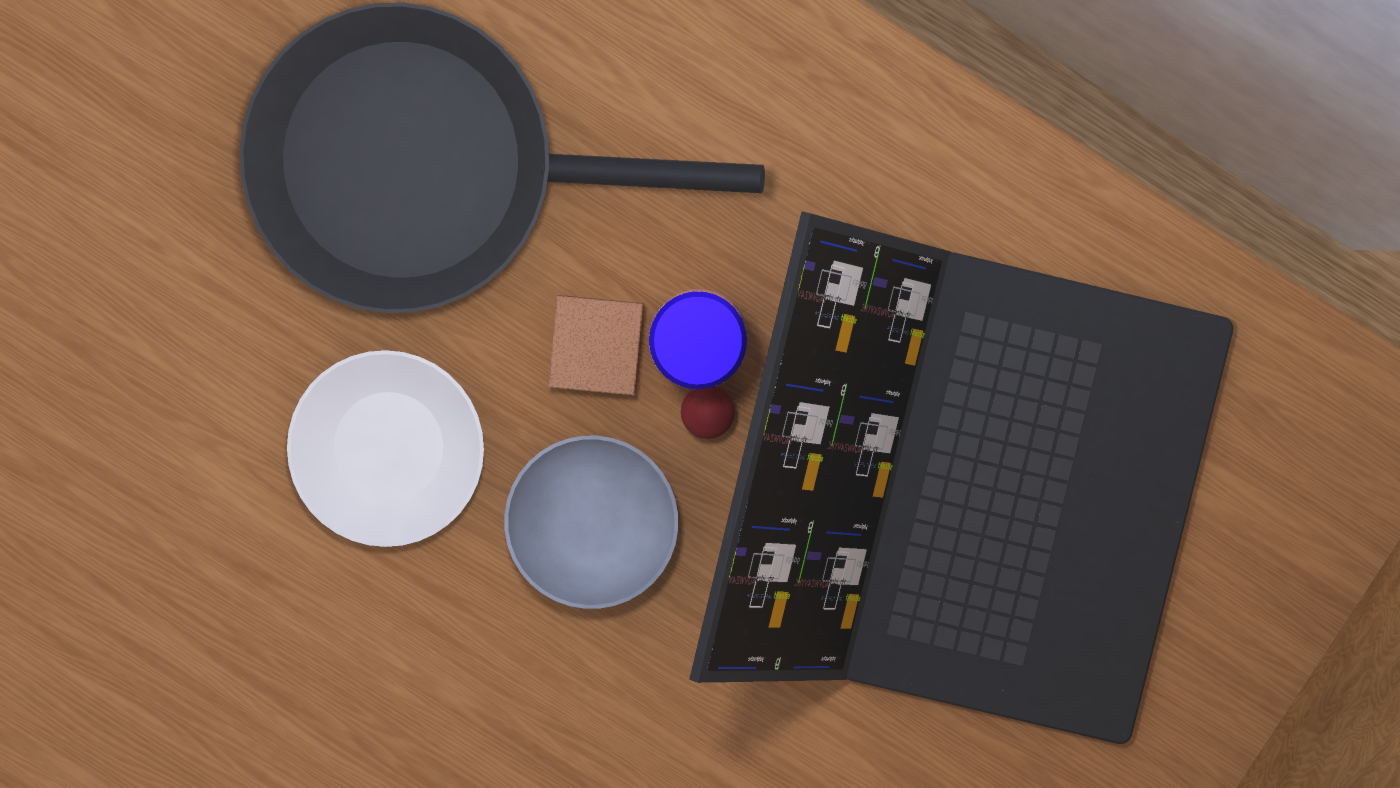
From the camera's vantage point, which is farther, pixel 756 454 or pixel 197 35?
pixel 197 35

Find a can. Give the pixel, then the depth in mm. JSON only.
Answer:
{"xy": [698, 339], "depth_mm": 1950}

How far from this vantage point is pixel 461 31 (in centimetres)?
201.0

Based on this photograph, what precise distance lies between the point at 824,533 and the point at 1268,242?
1101 mm

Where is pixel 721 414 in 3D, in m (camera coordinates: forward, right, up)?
(2.023, 0.017, -0.016)

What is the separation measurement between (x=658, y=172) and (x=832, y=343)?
19.6cm

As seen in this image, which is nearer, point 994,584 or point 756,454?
point 756,454

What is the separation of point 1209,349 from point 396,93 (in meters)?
0.673

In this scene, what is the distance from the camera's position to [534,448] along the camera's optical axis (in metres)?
2.065

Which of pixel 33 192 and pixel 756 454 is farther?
pixel 33 192

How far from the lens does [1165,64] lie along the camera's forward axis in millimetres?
2496

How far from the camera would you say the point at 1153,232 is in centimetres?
205.4

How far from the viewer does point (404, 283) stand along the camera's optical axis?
2.045 m

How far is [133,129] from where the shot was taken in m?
2.051

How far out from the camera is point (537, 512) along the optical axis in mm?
2060

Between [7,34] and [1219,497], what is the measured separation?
1028 millimetres

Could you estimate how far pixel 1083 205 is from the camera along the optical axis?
80.81 inches

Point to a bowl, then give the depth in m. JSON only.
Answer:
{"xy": [591, 522], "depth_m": 2.064}

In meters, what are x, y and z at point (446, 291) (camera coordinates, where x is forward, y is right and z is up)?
(2.024, -0.198, 0.080)
